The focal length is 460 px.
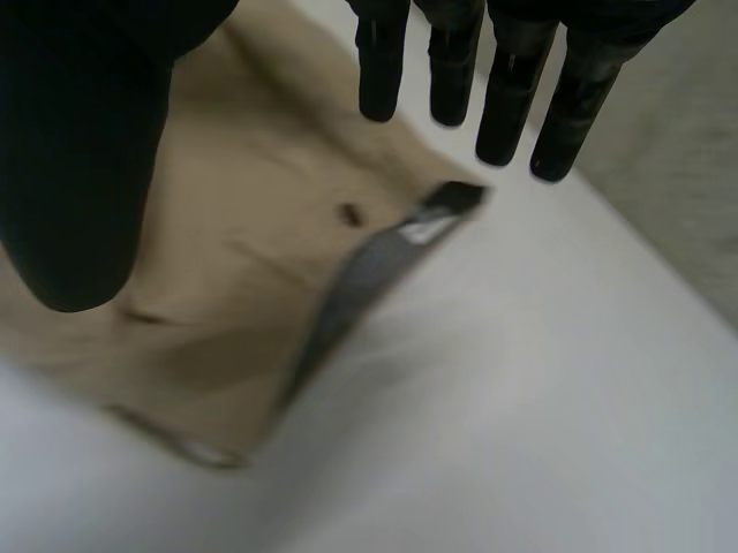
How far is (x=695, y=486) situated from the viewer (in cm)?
31.4

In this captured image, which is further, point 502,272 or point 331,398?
point 502,272

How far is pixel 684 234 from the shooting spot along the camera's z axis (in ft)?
1.996

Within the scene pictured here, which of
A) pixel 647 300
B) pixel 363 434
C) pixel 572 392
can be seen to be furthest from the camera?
pixel 647 300

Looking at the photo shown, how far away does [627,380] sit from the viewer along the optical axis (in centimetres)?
36.4

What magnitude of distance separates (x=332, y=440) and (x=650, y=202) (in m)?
0.615

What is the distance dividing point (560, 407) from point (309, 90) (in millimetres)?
287

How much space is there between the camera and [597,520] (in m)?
0.253

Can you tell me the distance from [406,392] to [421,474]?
0.144 feet

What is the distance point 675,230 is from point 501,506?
1.814ft

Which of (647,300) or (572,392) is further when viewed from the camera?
(647,300)

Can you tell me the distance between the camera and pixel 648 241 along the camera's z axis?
25.18 inches

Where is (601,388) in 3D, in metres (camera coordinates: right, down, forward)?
(0.177, 0.087, 0.338)

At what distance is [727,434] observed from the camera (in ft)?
1.268

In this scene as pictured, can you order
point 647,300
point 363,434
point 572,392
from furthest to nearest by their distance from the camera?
point 647,300 > point 572,392 > point 363,434

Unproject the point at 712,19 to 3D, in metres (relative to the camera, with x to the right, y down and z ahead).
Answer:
(0.429, -0.314, 0.558)

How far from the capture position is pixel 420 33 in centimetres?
79.4

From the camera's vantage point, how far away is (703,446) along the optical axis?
1.165ft

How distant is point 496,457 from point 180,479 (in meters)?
0.162

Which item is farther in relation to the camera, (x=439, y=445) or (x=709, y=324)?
(x=709, y=324)

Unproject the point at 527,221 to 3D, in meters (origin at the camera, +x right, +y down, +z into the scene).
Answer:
(0.172, -0.054, 0.479)

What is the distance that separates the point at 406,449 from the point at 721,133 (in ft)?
1.986

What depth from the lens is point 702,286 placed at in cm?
60.0
